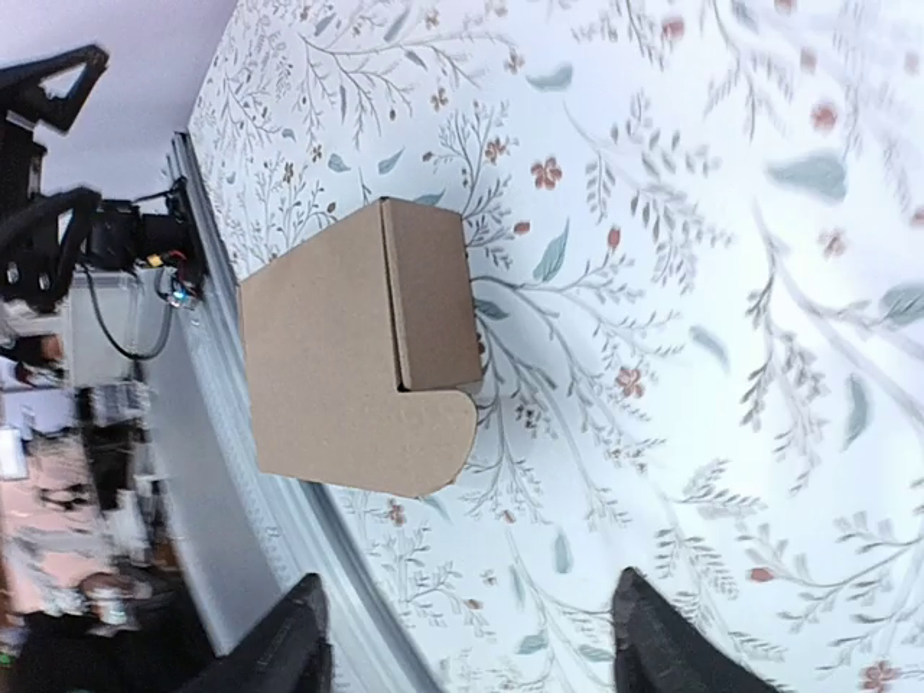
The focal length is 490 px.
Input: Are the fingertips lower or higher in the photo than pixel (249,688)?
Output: Higher
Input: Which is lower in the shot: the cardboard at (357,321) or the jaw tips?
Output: The jaw tips
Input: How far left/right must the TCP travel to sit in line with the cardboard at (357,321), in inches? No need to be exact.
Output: Left by 2 in
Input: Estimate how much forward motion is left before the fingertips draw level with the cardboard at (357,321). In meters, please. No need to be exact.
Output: 0.16 m
